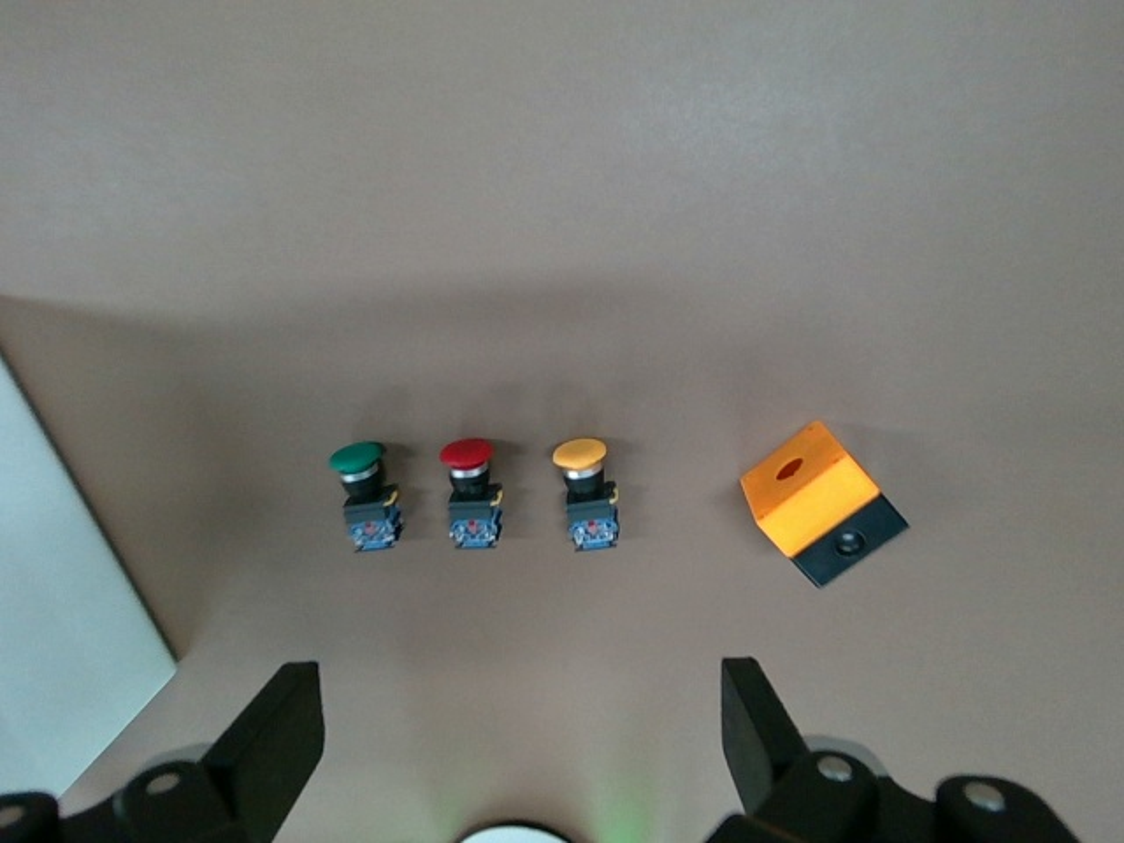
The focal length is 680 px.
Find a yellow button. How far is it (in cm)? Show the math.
Pixel: (575, 455)
Edge pixels: (554, 454), (605, 454)
Size in pixels = 605 - 554 = 51 px
Actual size ~ 3.6 cm
Distance = focal length * actual size / size in pixels = 680 * 3.6 / 51 = 48.0 cm
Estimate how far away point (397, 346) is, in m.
0.497
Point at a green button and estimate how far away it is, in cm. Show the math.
Pixel: (357, 457)
Edge pixels: (331, 458), (380, 458)
Size in pixels = 380 - 331 = 49 px
Actual size ~ 3.7 cm
Distance = focal length * actual size / size in pixels = 680 * 3.7 / 49 = 51.3 cm
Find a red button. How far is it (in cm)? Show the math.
Pixel: (462, 455)
Edge pixels: (439, 454), (490, 454)
Size in pixels = 490 - 439 = 51 px
Actual size ~ 3.7 cm
Distance = focal length * actual size / size in pixels = 680 * 3.7 / 51 = 49.3 cm
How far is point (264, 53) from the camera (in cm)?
44.0
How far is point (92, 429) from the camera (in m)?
0.538
